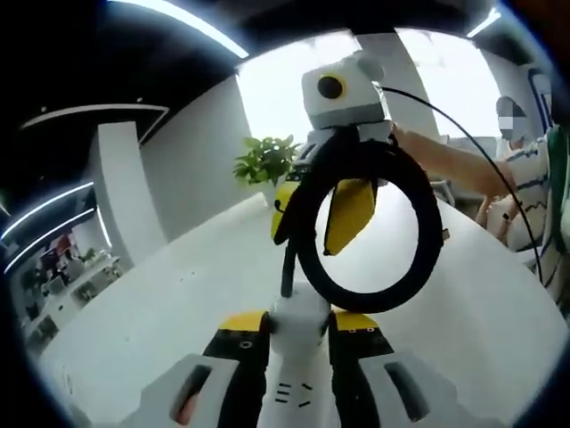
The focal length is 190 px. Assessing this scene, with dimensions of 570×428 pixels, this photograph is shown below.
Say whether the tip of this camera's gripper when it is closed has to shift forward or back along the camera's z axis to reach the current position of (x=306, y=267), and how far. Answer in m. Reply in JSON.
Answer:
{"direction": "back", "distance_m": 0.025}

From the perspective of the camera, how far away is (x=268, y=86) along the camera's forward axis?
1.91 metres

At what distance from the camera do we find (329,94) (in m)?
0.13

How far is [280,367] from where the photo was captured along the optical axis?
0.11m

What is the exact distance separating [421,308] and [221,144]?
2.65 meters

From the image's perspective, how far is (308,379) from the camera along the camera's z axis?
0.315 ft

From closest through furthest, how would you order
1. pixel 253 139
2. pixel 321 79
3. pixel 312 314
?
pixel 312 314 < pixel 321 79 < pixel 253 139

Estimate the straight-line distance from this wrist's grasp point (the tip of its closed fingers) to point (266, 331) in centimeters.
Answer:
3.8

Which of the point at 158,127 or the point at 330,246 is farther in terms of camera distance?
the point at 158,127

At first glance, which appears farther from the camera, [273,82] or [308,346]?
[273,82]

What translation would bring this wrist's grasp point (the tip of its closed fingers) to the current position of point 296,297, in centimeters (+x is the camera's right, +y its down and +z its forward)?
(0.4, -0.4, -1.0)

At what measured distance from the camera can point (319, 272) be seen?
0.10 metres

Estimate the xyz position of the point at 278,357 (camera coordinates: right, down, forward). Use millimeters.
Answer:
(-12, 101, 118)

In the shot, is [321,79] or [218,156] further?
[218,156]

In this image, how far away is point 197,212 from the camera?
2.60 metres

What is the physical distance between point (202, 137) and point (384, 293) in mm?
2830

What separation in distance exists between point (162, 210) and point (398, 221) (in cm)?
329.3

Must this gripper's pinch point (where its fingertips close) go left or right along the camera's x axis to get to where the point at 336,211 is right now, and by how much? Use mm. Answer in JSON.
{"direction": "right", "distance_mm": 26}

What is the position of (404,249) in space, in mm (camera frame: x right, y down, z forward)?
(168, 37, 250)

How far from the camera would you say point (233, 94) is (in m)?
2.01

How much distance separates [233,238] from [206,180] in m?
2.23

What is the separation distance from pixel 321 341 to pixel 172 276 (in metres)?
0.46

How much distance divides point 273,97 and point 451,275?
2.48 metres

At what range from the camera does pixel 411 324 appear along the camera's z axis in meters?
0.13

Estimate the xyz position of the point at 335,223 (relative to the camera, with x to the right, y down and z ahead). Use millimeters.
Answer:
(23, -1, 104)

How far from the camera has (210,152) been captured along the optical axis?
229.1 centimetres

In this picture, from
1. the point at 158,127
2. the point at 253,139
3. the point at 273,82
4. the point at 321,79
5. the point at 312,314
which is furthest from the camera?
the point at 158,127
